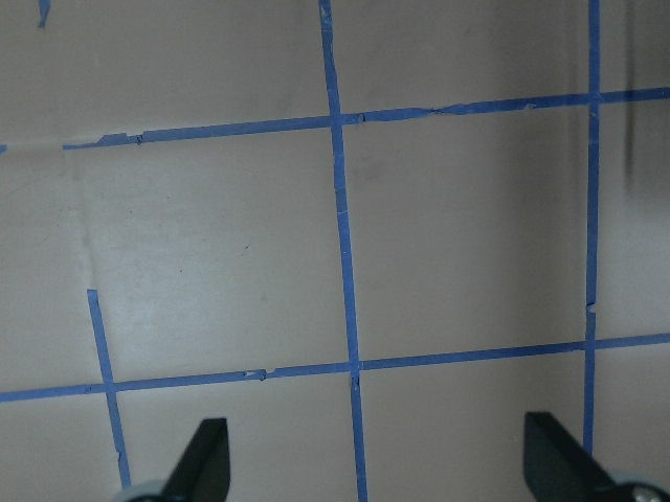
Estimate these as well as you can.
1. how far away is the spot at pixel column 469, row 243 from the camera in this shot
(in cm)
46.7
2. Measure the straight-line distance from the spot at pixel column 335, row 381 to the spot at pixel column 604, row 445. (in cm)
29.6
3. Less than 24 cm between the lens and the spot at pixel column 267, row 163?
nope
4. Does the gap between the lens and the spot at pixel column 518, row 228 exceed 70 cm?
nope
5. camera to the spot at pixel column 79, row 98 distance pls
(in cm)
43.3
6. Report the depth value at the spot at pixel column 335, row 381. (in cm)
49.0
